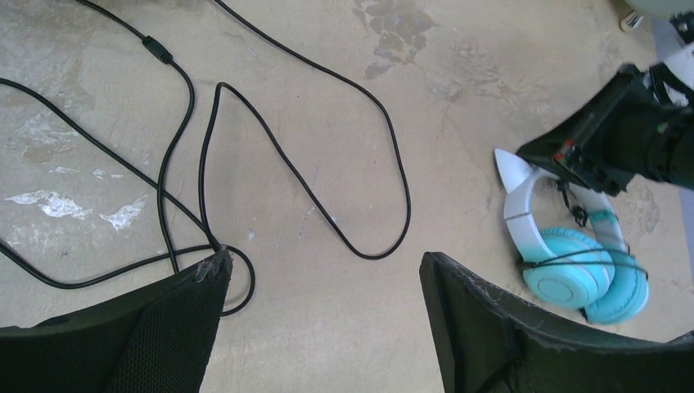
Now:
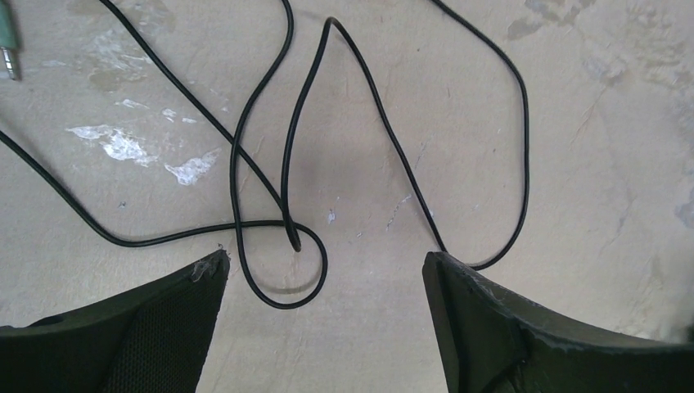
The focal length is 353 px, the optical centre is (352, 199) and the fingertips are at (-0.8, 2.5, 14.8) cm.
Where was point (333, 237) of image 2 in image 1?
[255, 251]
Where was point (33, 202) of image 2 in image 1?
out of view
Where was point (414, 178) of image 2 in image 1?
[313, 193]
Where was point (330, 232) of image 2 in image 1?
[252, 248]
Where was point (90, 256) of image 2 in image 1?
[37, 304]
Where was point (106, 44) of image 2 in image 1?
[36, 126]
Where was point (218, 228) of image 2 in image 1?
[155, 260]
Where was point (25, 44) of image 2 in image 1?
out of view
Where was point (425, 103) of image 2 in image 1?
[312, 135]
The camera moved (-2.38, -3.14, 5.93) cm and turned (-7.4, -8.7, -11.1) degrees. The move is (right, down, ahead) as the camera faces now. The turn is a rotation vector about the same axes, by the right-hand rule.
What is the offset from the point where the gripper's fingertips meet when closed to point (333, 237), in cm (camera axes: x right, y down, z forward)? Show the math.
In image 1: (255, 251)
Lens distortion: small
Without the rotation = (255, 251) rotated by (7.4, 8.7, 11.1) degrees = (308, 191)
Shift in y = 191 − 237 = -46 px
Pixels from centre = 191 − 199 = -8 px
Depth = (focal length × move down − pixels from centre × move ahead) ÷ shift = (353 × (-3.14) − (-8) × 5.93) ÷ (-46) = (-1108.42 − (-47.44)) ÷ (-46) = -1060.98 ÷ (-46) = 23.1 cm
Right of the camera = (x − centre x) × depth ÷ focal length = (333 − 352) × 23.1 ÷ 353 = -1.2 cm
Down from the camera = (y − centre y) × depth ÷ focal length = (237 − 199) × 23.1 ÷ 353 = 2.5 cm
From the fingertips = (right, down, depth) − fingertips = (-1.2, 2.5, 23.1) − (-0.8, 2.5, 14.8) = (-0.4, 0.0, 8.3) cm
Is that point where the fingertips would close? no
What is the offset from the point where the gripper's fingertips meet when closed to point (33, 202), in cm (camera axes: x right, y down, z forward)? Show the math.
In image 1: out of view, so can't triangulate
Depth ≈ 18.1 cm
Right of the camera ≈ -16.6 cm
Down from the camera ≈ 0.1 cm
From the fingertips = (right, down, depth) − fingertips = (-16.6, 0.1, 18.1) − (-0.8, 2.5, 14.8) = (-15.8, -2.4, 3.3) cm
Is that point where the fingertips would close? no
